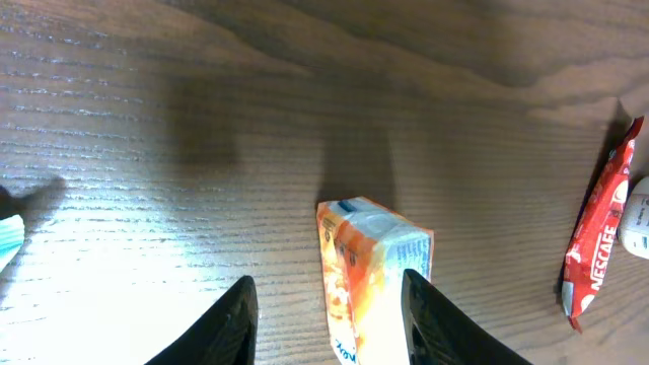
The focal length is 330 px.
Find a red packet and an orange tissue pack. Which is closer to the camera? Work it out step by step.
Red packet: at (591, 242), depth ≈ 23.0 cm
Orange tissue pack: at (375, 244), depth ≈ 10.6 cm
Compare the depths: 10.6 < 23.0
Answer: orange tissue pack
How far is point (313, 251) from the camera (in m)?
0.155
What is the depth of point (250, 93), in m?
0.130
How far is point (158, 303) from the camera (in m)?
0.131
